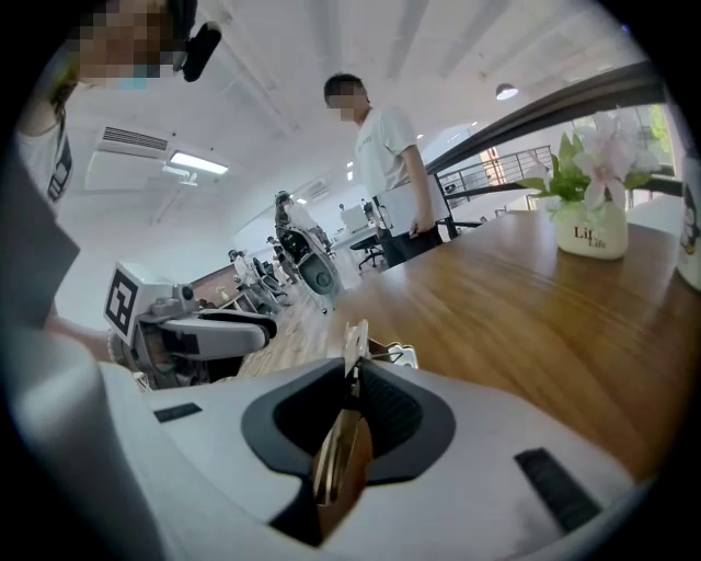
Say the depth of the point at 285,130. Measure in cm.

277.6 centimetres.

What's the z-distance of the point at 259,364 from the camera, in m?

1.717 metres.

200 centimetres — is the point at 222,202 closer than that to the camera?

No.

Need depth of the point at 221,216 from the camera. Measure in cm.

358.4 centimetres.

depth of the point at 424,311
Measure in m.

0.228 metres.

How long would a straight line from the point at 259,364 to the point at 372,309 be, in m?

2.097 metres.

